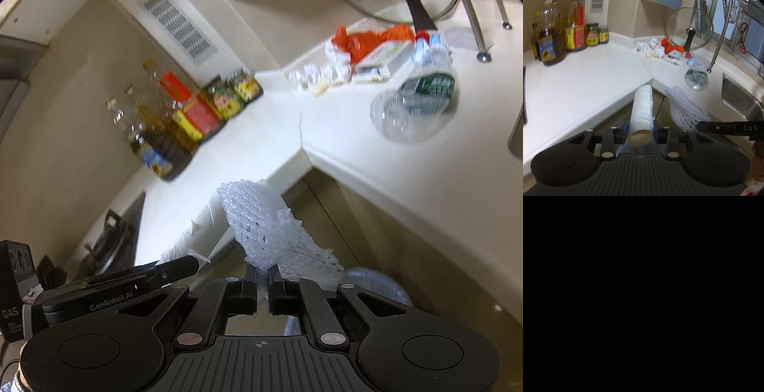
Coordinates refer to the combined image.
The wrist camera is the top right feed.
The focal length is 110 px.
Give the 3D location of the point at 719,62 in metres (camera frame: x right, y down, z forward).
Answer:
(0.559, -0.236, 0.628)

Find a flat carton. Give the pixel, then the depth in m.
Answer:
(674, 59), 0.462 m

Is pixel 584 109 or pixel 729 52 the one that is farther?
pixel 729 52

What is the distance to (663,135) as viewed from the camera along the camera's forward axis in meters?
0.10

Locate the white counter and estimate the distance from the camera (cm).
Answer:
[590,78], 30.6 cm

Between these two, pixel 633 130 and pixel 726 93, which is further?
pixel 726 93

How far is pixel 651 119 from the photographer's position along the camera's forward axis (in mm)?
149

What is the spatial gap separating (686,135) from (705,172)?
0.05 metres

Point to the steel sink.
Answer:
(741,99)

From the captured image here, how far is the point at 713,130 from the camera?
14.2 centimetres

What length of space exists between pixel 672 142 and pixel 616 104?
20.8cm

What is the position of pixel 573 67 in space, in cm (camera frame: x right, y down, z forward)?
(-24.1, -9.9, 34.1)

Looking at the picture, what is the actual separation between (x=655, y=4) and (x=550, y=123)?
0.65 metres

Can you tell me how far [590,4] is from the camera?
15.51 inches

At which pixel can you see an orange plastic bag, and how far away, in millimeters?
[670, 45], 505 millimeters

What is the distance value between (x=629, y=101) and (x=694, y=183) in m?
0.28

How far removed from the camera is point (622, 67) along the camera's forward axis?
1.222 feet

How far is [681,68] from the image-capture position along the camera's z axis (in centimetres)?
44.1

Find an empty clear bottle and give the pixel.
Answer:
(697, 77)

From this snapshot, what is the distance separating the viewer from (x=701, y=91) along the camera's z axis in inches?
13.44

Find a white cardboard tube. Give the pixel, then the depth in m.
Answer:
(642, 108), 0.164 m

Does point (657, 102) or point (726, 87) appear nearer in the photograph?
point (657, 102)

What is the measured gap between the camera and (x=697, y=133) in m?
0.09
